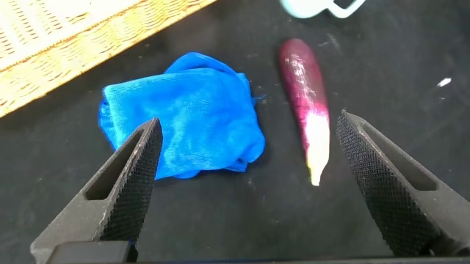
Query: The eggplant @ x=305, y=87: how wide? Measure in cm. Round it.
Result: 4 centimetres
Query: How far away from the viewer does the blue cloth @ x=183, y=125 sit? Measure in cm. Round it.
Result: 23 centimetres
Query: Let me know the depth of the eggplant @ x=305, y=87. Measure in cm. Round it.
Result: 26 centimetres
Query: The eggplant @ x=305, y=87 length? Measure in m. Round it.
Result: 0.15 metres
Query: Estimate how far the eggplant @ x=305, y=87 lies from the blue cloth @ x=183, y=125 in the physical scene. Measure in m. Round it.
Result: 0.14 metres
